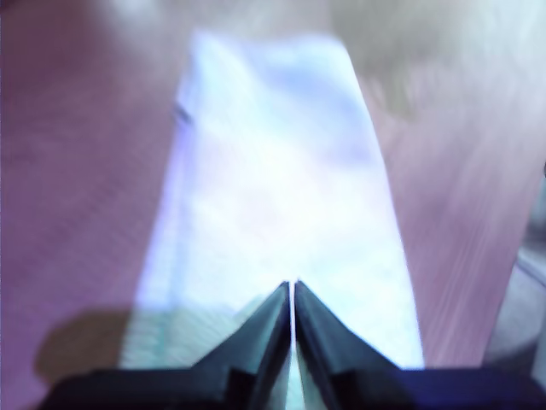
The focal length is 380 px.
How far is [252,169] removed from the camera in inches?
9.54

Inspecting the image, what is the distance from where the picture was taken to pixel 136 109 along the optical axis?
264mm

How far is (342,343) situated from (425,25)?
36.3cm

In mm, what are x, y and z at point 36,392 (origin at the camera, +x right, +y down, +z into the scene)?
(-103, 78, 164)

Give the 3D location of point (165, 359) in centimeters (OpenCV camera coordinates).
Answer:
(-5.2, 6.8, 17.7)

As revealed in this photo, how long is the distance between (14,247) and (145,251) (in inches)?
2.56

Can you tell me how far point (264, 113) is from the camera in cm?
27.2

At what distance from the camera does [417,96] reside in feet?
0.999

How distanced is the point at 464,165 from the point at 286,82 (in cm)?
14.2

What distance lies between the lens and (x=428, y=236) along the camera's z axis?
23.3cm

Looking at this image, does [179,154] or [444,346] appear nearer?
[444,346]

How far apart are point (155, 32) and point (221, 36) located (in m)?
0.053

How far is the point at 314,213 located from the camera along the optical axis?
0.752 ft

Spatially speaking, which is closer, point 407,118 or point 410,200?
point 410,200

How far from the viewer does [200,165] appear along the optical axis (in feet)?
0.790

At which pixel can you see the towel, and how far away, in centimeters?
[274,196], 23.3 centimeters

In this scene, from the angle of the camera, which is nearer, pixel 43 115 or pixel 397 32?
pixel 43 115

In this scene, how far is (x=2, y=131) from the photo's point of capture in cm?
24.0
